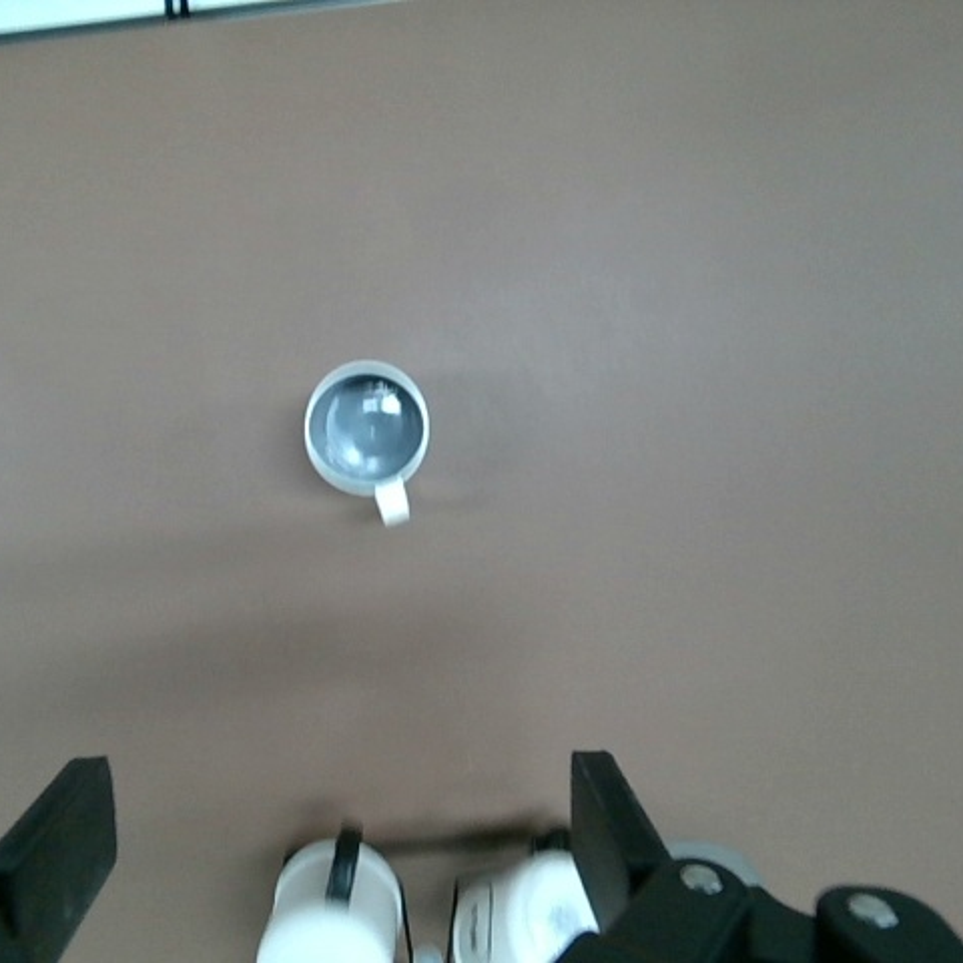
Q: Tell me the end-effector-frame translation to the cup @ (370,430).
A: Left by 0.3 centimeters / up by 5.2 centimeters / forward by 41.9 centimeters
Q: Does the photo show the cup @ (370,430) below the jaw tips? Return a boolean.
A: False
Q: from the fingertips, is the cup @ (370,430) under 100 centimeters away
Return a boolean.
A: True
